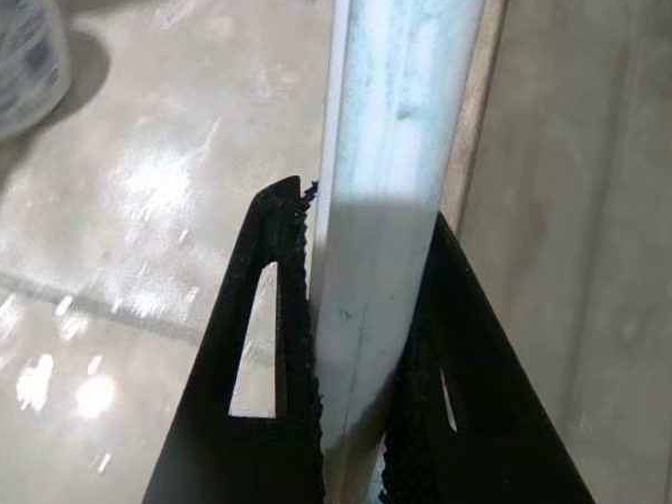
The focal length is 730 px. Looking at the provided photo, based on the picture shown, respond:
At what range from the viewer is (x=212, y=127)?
0.445 metres

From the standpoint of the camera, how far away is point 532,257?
452 millimetres

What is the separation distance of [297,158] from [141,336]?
14.6cm

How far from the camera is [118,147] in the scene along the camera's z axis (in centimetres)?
43.0

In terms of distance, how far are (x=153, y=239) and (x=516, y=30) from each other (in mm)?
252

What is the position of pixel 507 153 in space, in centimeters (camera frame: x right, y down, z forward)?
(9.7, -5.7, 42.5)

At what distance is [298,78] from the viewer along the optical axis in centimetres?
46.5

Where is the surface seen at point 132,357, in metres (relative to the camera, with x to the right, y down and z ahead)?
(-0.118, 0.060, 0.407)

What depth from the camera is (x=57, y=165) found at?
42.0 cm

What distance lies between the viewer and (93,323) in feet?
1.333

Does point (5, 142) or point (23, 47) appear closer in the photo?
point (23, 47)

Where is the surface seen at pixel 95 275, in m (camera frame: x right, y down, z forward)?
(-0.142, 0.013, 0.412)

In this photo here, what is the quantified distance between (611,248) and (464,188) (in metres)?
0.114

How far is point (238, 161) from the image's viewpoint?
17.50 inches

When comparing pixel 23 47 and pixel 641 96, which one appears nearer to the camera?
pixel 23 47

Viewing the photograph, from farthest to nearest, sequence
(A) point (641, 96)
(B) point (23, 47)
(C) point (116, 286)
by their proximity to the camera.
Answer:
(A) point (641, 96) > (C) point (116, 286) > (B) point (23, 47)

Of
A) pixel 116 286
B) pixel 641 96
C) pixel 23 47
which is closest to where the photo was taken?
pixel 23 47

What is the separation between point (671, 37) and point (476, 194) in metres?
0.211

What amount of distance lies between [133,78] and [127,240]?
10.4 centimetres

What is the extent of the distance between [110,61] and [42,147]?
0.230 ft

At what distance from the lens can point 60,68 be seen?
397 mm

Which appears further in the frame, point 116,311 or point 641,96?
point 641,96

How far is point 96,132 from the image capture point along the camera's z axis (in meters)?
0.429
